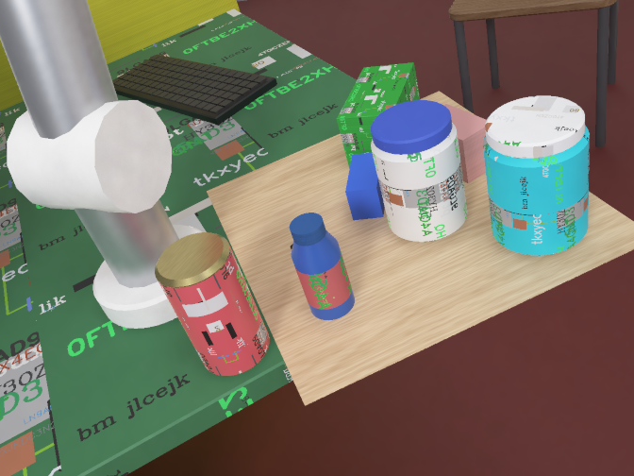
Question: Quick one: depth of the jar at pixel (419, 170) (cm)? Roughly is fine. Just the number.
Answer: 59

Question: distance from the can at pixel (213, 303) to point (176, 120) (cm)? Roughly is fine. Just the number.
Answer: 58

Question: Could you estimate how much farther the keyboard at pixel (192, 88) is from the camera than the can at pixel (213, 303) (cm)? Roughly is fine. Just the number.
Answer: 55

Question: Measure how far the keyboard at pixel (192, 88) and the jar at pixel (419, 170) are from each other. Report lengths in cm. Roughly is fine. Just the number.
Answer: 60

Question: Estimate how far from the lens the block at pixel (364, 188) is. Report lengths in cm. Roughly is fine. Just the number.
Answer: 68

Question: Tell me by how much point (128, 92) is farther from the camera than point (357, 145). Report lengths in cm. Roughly is fine. Just the number.
Answer: 38

Question: Tell me the distance between point (96, 35) and the block at pixel (364, 188). Report lengths in cm. Roughly is fine. Just the number.
Answer: 30

Question: From this vantage point, how far off is point (388, 153) (cm)? Roughly is fine. Just the number.
Answer: 59

